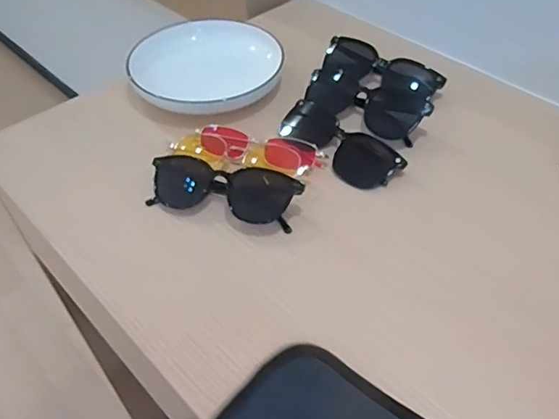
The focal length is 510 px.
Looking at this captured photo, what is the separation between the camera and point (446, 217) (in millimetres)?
472

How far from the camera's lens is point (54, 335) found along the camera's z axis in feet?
4.313

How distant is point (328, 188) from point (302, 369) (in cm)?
17.8

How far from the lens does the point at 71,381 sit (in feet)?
4.177

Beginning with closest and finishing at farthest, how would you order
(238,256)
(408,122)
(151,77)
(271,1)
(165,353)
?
(165,353), (238,256), (408,122), (151,77), (271,1)

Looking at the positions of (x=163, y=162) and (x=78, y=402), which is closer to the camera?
(x=163, y=162)

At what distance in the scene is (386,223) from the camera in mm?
460

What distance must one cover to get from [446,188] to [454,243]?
0.058 meters

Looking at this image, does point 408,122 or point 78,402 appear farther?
point 78,402

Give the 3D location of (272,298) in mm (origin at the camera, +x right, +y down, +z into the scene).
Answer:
(-5, 71, 414)

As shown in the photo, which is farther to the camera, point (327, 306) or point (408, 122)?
point (408, 122)

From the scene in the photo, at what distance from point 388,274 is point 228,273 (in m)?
0.135

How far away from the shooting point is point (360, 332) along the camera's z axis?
39.3 centimetres

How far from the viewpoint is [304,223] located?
454 millimetres

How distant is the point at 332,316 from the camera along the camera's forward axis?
0.399 m

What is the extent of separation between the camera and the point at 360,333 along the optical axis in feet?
1.287

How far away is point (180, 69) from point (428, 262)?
35.0 cm

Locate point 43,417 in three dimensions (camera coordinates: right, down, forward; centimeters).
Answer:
(-54.2, 47.8, 123.7)

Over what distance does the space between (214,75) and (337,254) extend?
28.3cm

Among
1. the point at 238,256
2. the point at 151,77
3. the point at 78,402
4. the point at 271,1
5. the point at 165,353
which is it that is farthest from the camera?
the point at 78,402

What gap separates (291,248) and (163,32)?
31.7cm

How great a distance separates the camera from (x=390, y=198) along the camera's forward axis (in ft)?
1.559

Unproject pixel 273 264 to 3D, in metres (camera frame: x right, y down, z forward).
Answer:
(-0.005, 0.046, 0.433)
